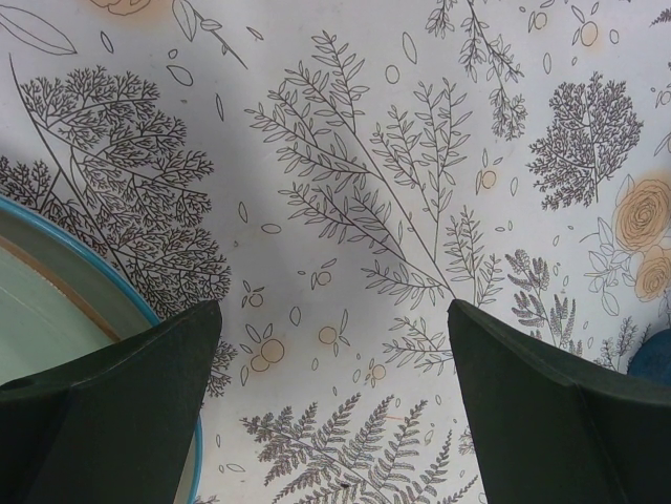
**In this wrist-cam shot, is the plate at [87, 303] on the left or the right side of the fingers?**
left

